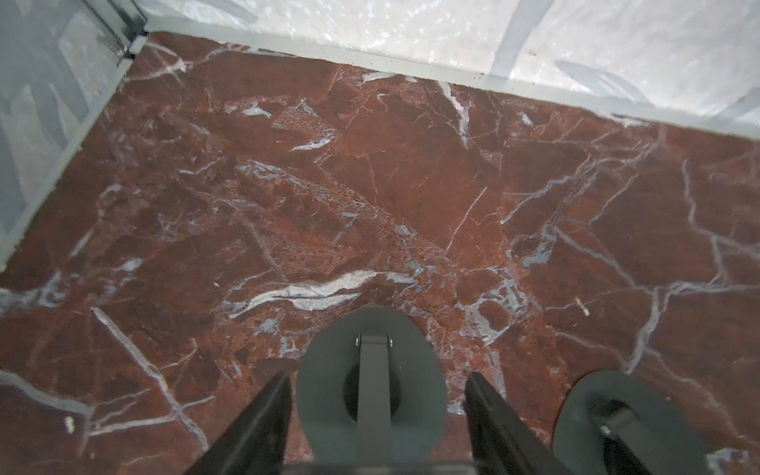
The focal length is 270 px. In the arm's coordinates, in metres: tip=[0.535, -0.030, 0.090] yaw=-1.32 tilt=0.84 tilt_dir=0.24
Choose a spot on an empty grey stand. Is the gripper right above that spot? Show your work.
Empty grey stand: pixel (329, 382)
Where the gripper would land: (377, 369)
Error right in the image ≈ -0.028 m
Error up in the image ≈ -0.006 m
Image right, in the arm's axes = (cos(yaw), sin(yaw)) = (cos(-1.32), sin(-1.32)) = (0.248, -0.969)
Image up, in the arm's axes = (-sin(yaw), cos(yaw)) = (0.969, 0.248)
Move = error right * image right + error up * image up = -0.028 * (0.248, -0.969) + (-0.006) * (0.969, 0.248) = (-0.013, 0.026) m
New position = tip + move = (0.535, -0.030) + (-0.013, 0.026) = (0.522, -0.004) m
Distance to move = sqrt((-0.013)^2 + 0.026^2) = 0.029 m
Lined up (within 0.02 m)? 0.029 >= 0.02, so no
